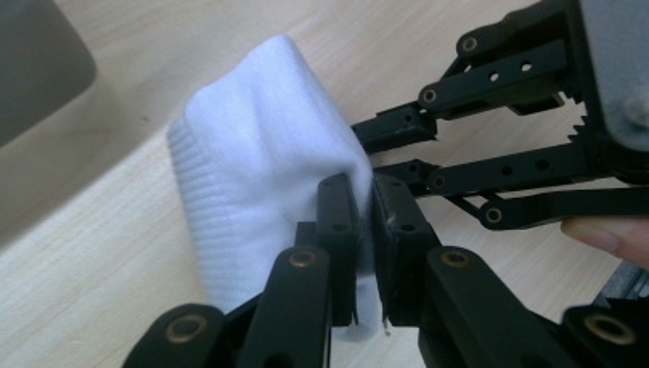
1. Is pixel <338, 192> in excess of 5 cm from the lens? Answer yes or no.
Yes.
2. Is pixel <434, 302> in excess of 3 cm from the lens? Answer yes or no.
Yes.
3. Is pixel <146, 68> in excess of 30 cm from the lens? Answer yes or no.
No.
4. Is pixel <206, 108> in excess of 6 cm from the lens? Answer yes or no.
Yes.
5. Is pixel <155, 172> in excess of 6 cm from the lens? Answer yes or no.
Yes.
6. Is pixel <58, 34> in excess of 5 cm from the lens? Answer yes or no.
Yes.
